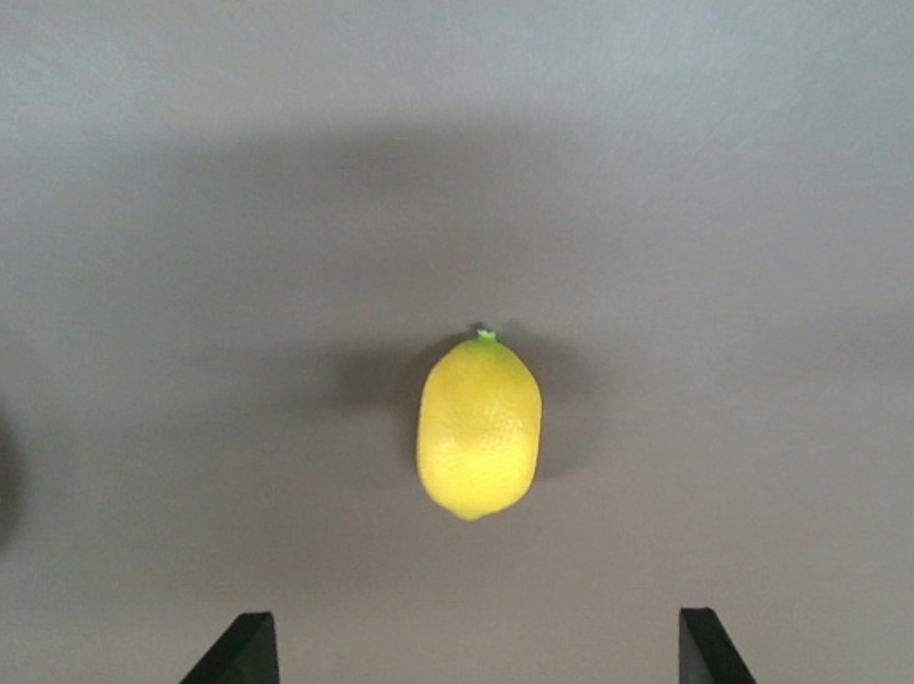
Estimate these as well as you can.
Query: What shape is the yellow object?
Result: Oval, with a small nub at the top
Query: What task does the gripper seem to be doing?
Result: It seems to be getting ready to pick up the lemon.
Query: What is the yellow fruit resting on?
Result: A plain grey surface
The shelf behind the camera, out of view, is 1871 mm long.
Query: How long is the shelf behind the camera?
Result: The shelf behind the camera is 1871 mm long.
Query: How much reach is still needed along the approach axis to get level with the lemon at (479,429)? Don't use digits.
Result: fifteen centimetres
